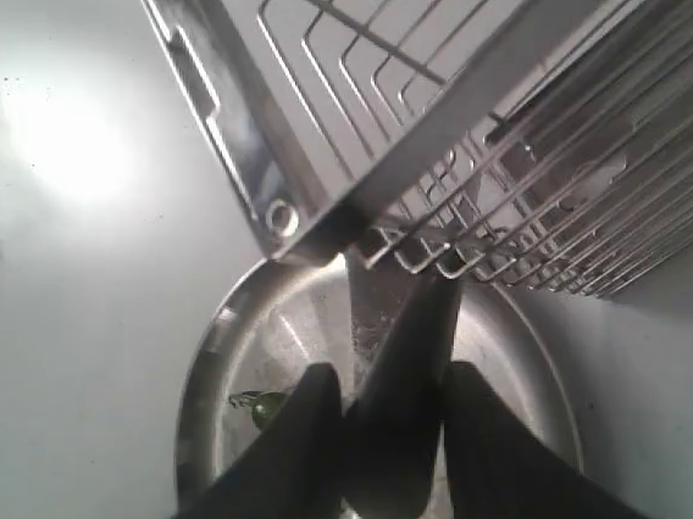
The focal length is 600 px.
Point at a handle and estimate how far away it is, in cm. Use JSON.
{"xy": [397, 389], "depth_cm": 11.2}
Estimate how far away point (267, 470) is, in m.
0.085
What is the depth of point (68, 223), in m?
0.531
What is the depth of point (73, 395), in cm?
48.1
